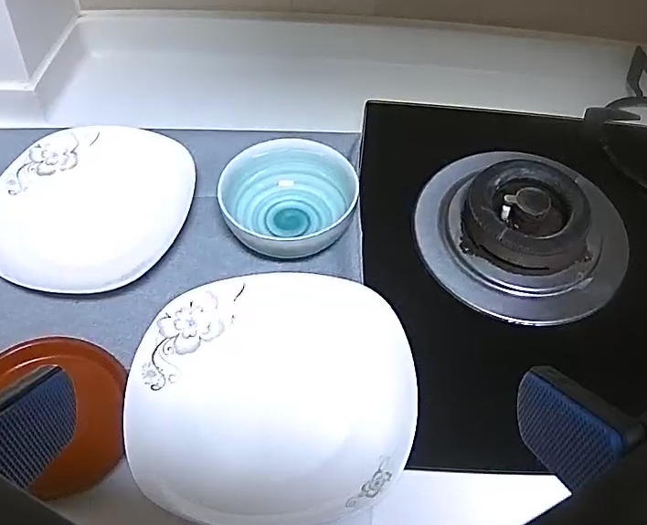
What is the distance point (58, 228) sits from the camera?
609 millimetres

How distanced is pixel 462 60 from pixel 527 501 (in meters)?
0.506

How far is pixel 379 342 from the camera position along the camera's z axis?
1.691ft

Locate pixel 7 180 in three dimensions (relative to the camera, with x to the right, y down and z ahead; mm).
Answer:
(-311, -78, 625)

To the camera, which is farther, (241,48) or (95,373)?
(241,48)

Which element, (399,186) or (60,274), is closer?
(60,274)

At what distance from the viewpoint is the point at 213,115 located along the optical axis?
0.722 metres

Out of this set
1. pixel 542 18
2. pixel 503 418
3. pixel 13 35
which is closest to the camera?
pixel 503 418

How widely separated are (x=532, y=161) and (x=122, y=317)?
0.399 metres

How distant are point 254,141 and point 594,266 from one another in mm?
353

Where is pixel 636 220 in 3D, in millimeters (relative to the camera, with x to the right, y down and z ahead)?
(306, -37, 624)

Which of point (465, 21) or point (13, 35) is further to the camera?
point (465, 21)

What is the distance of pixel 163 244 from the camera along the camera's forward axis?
57.7 centimetres

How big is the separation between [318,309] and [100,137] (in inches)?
11.72

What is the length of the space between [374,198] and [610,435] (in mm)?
553

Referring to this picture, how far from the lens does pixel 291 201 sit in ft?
2.080

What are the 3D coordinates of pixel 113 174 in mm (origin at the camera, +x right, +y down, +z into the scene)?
(-205, -84, 649)

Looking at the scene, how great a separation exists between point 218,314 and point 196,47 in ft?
1.272

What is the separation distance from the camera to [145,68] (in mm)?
778

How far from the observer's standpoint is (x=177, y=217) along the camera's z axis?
0.594 meters

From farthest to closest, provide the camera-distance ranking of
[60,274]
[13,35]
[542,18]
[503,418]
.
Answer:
[542,18]
[13,35]
[60,274]
[503,418]

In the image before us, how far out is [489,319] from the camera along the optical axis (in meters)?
0.558

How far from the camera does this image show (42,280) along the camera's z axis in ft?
1.817
